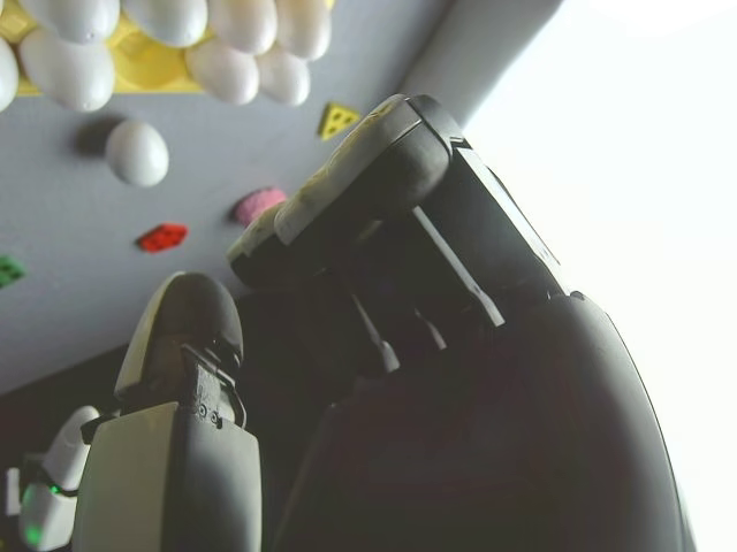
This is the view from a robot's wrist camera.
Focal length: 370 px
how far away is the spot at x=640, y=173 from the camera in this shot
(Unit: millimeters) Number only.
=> 341
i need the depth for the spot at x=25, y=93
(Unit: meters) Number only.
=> 0.179
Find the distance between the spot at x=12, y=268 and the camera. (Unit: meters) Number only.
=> 0.311
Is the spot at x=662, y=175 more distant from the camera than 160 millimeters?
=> Yes.
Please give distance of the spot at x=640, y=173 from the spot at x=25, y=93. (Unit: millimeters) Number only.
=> 441
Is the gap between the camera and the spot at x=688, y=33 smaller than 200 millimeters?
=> No.
